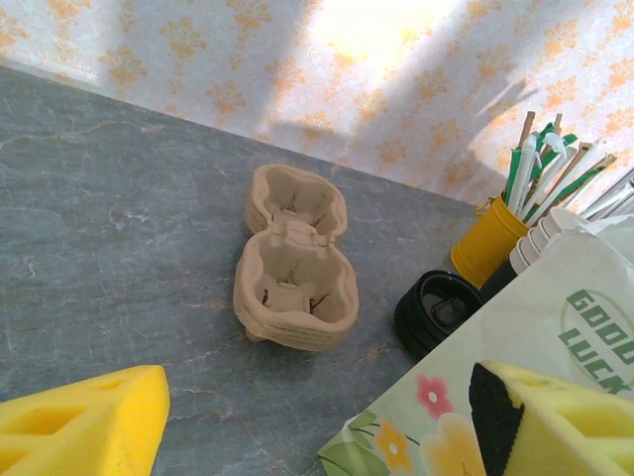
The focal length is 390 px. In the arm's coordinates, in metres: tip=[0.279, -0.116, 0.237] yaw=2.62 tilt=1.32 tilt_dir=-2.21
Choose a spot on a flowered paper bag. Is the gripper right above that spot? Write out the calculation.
Flowered paper bag: at (515, 337)
Spot straight below the gripper: below the picture
Gap right in the picture ≈ 0.097 m
Gap up in the picture ≈ 0.048 m
Picture right, in the arm's axes = (cos(yaw), sin(yaw)) = (cos(2.62), sin(2.62)) = (-0.867, 0.498)
Picture up, in the arm's axes = (-sin(yaw), cos(yaw)) = (-0.498, -0.867)
Move = gap right × picture right + gap up × picture up = 0.097 × (-0.867, 0.498) + 0.048 × (-0.498, -0.867) = (-0.108, 0.007) m
Goal = tip + move = (0.279, -0.116) + (-0.108, 0.007) = (0.171, -0.109) m
Length of the move = √((-0.108)² + 0.007²) = 0.108 m
Lined up (within 0.02 m)? 0.108 ≥ 0.02, so no
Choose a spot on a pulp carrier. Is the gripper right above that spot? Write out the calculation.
Pulp carrier: at (294, 263)
Spot straight below the gripper: below the picture
Gap right in the picture ≈ 0.052 m
Gap up in the picture ≈ 0.215 m
Picture right, in the arm's axes = (cos(yaw), sin(yaw)) = (cos(2.62), sin(2.62)) = (-0.867, 0.498)
Picture up, in the arm's axes = (-sin(yaw), cos(yaw)) = (-0.498, -0.867)
Move = gap right × picture right + gap up × picture up = 0.052 × (-0.867, 0.498) + 0.215 × (-0.498, -0.867) = (-0.152, -0.161) m
Goal = tip + move = (0.279, -0.116) + (-0.152, -0.161) = (0.127, -0.277) m
Length of the move = √((-0.152)² + (-0.161)²) = 0.221 m
Lined up (within 0.02 m)? 0.221 ≥ 0.02, so no
